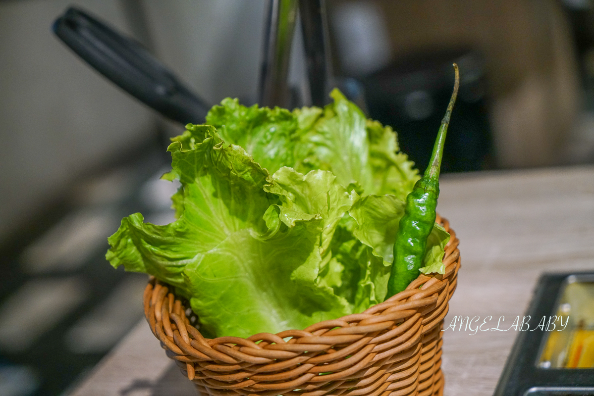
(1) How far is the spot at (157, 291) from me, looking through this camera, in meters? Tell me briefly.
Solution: The range from the camera to the spot at (157, 291) is 0.393 meters.
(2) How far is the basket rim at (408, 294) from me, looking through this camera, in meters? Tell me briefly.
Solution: The range from the camera to the basket rim at (408, 294) is 0.343 meters.
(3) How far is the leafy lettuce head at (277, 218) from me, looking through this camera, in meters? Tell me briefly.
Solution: The range from the camera to the leafy lettuce head at (277, 218) is 0.358 meters.
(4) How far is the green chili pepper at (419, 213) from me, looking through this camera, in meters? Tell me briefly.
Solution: The range from the camera to the green chili pepper at (419, 213) is 0.356 meters.
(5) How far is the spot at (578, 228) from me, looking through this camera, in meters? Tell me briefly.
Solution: The range from the camera to the spot at (578, 228) is 0.548 meters.
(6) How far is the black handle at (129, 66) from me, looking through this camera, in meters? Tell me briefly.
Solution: The range from the camera to the black handle at (129, 66) is 0.463 meters.
